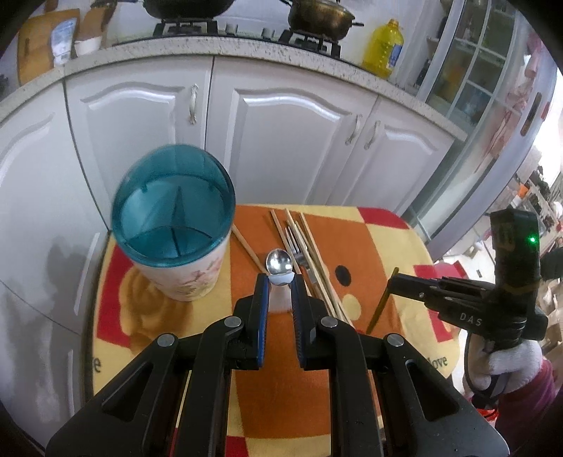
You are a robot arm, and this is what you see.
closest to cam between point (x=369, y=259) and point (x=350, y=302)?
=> point (x=350, y=302)
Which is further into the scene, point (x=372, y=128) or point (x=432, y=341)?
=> point (x=372, y=128)
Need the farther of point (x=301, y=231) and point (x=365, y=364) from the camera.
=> point (x=301, y=231)
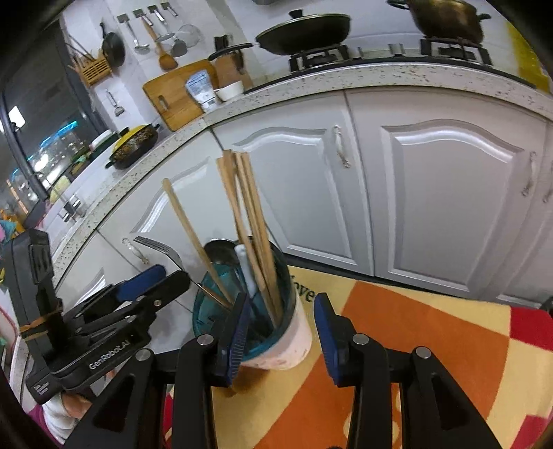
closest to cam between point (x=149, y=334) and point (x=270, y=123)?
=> point (x=149, y=334)
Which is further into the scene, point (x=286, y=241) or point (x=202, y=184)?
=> point (x=286, y=241)
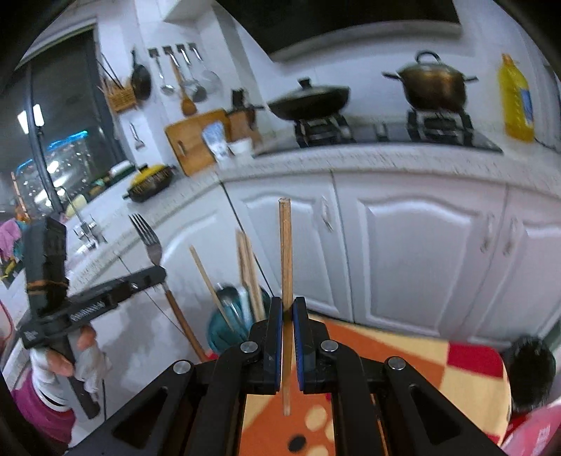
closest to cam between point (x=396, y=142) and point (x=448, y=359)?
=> point (x=448, y=359)
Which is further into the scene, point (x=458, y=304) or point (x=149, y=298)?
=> point (x=149, y=298)
